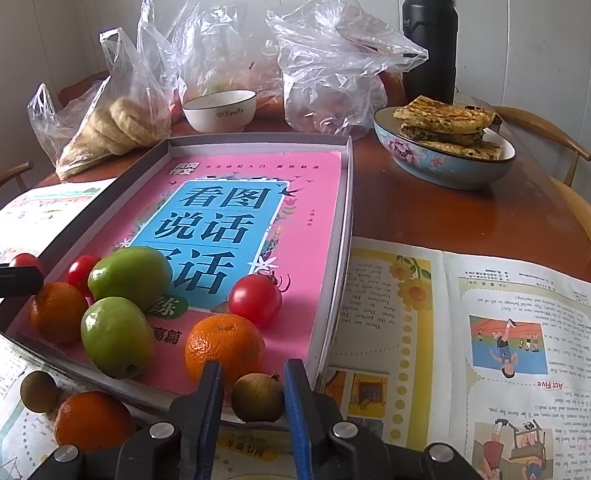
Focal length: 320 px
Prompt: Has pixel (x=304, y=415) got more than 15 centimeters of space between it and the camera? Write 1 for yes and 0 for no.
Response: 0

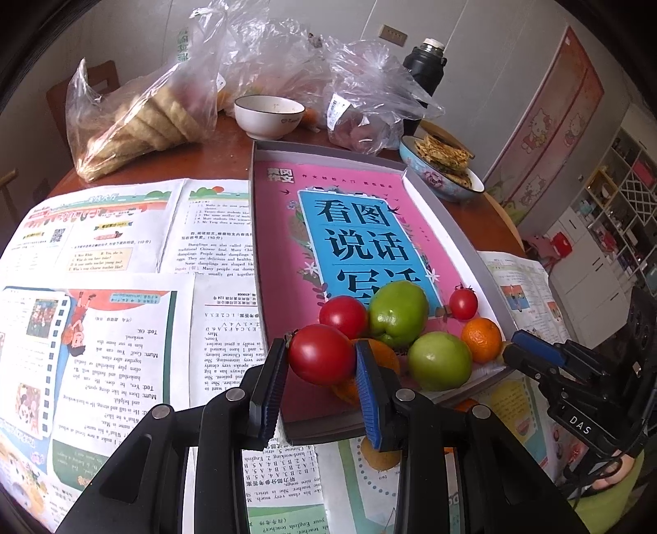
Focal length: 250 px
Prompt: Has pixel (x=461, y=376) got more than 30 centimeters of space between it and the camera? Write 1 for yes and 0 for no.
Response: 0

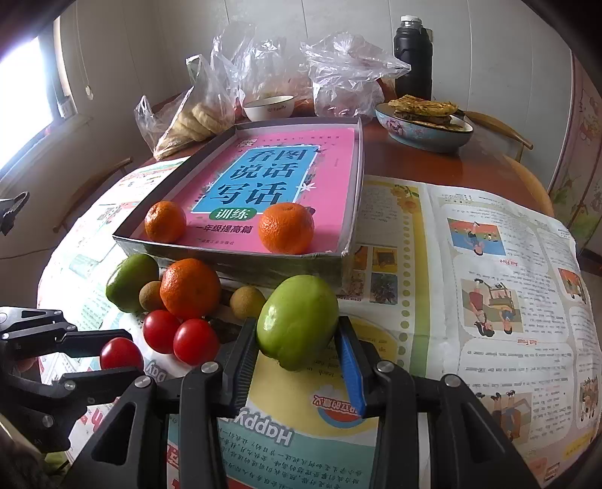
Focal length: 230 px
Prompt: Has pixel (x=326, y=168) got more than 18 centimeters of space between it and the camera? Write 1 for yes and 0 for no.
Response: 1

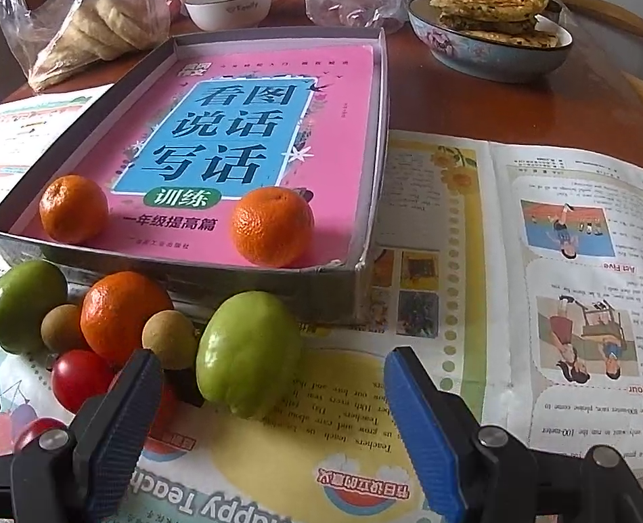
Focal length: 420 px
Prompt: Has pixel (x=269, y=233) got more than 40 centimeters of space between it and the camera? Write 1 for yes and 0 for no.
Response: 0

